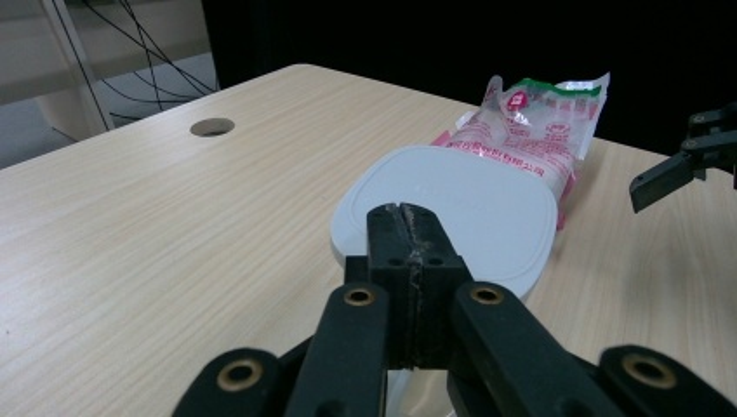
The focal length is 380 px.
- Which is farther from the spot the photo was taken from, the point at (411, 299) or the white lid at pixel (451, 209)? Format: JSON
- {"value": "white lid at pixel (451, 209)"}
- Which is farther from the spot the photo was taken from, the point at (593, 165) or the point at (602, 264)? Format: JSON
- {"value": "point at (593, 165)"}
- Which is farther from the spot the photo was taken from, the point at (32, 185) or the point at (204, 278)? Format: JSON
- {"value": "point at (32, 185)"}
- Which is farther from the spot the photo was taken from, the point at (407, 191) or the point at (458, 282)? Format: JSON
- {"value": "point at (407, 191)"}
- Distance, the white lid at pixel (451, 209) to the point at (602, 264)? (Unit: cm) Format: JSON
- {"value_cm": 21.9}
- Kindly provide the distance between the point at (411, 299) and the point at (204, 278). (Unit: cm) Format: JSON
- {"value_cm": 21.5}
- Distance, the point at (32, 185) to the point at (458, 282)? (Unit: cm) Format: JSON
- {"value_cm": 40.8}
